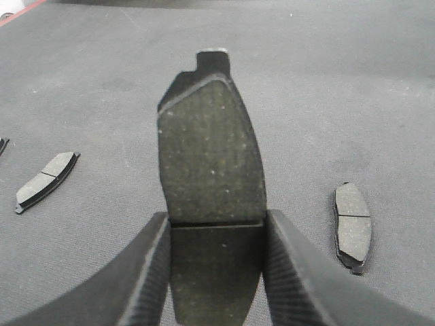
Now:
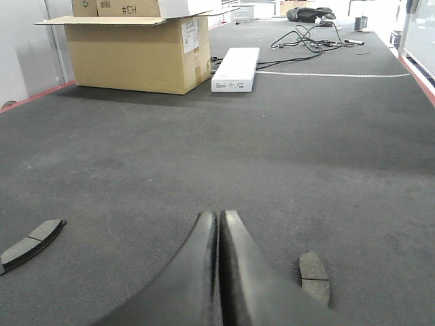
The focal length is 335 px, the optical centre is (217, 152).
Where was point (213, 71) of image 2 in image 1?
out of view
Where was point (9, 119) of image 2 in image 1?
[8, 35]
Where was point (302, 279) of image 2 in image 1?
[339, 216]
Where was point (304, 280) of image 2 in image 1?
[341, 217]
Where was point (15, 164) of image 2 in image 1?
[20, 88]
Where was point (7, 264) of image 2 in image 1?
[23, 203]
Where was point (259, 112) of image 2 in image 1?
[286, 11]
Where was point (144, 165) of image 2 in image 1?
[157, 85]
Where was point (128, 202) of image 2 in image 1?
[143, 129]
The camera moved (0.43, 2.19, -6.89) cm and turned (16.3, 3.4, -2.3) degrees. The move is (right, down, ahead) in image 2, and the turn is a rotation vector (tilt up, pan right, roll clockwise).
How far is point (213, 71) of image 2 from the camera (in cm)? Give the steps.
Same point in image 1: out of view, so can't triangulate
Depth ≈ 137.4 cm
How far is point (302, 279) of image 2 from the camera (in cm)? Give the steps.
Same point in image 1: (339, 216)
Lens distortion: small
Corrected for the turn = (339, 216) rotated by (-16.3, -3.4, 2.3) degrees = (323, 326)
Parallax in y = 326 - 279 = 47 px
Pixels from centre = 326 - 152 = 174 px
Depth = (focal length * move down - pixels from centre * move ahead) / parallax = (335 * 2.19 - 174 * (-6.89)) / 47 = (733.65 - (-1198.86)) / 47 = 1932.51 / 47 = 41.1 cm
